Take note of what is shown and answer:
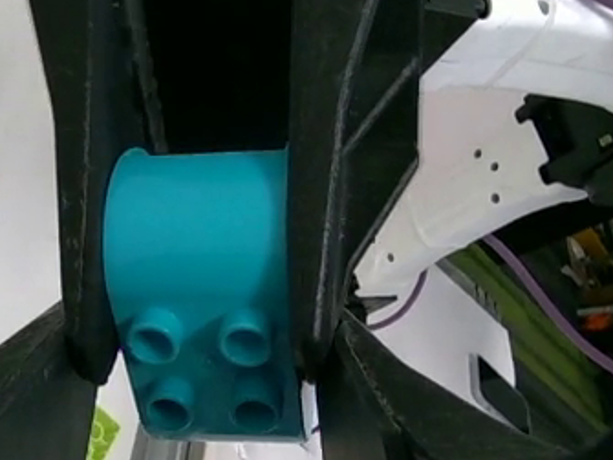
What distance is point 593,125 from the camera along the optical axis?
0.448 m

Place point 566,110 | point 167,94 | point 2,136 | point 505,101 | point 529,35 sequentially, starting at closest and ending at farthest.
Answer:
point 167,94
point 529,35
point 566,110
point 2,136
point 505,101

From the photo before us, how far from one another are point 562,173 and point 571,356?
13.157 feet

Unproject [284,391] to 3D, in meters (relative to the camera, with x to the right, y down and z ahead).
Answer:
(-0.004, 0.030, 0.133)

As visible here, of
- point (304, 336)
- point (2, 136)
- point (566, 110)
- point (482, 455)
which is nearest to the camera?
point (482, 455)

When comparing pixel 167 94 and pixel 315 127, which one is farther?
pixel 167 94

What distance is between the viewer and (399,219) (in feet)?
1.851

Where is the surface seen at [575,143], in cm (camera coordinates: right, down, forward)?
(16.4, -5.3, 46.0)

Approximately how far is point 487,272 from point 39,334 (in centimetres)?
375.7

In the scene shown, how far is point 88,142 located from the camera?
0.122 metres

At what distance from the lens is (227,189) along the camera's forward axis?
12.1 centimetres

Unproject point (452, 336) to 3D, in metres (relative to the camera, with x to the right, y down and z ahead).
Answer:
(0.205, 0.151, 1.044)

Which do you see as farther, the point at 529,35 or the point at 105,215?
the point at 529,35

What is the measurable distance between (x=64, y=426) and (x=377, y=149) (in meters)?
0.089

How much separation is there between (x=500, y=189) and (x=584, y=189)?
0.057 metres

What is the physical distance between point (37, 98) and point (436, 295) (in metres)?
0.649

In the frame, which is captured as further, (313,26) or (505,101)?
(505,101)

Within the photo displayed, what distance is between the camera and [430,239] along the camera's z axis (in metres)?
0.554

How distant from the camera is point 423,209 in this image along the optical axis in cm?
55.1

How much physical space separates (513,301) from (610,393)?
3.154ft

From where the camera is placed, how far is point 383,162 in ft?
0.531

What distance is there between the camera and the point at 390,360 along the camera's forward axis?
11.0 centimetres

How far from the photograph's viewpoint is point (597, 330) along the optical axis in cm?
452.4
